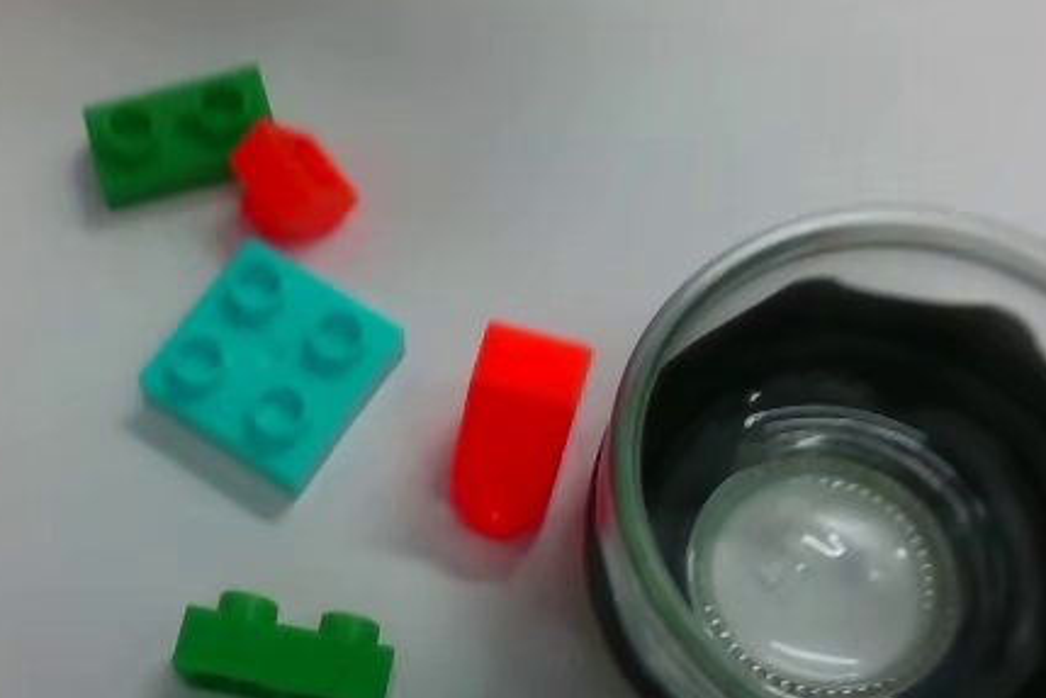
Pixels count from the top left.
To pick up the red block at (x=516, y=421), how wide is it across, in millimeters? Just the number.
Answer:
16
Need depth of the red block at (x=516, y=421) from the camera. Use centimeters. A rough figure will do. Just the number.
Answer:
21
